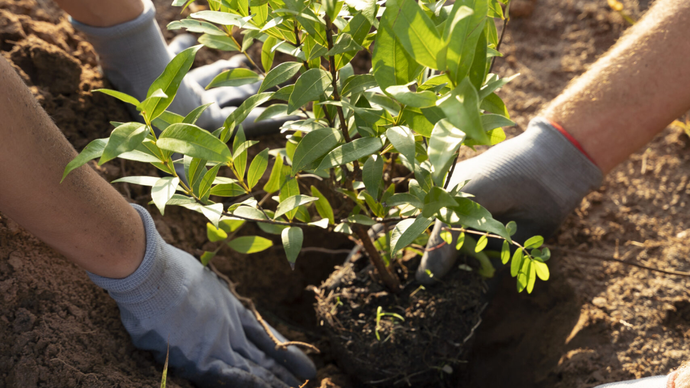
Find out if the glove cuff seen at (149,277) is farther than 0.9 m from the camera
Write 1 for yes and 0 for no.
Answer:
0
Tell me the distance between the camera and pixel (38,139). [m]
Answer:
0.364
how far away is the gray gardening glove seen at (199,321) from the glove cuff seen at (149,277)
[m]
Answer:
0.072
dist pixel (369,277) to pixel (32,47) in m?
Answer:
0.473
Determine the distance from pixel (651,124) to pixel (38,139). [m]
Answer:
0.599
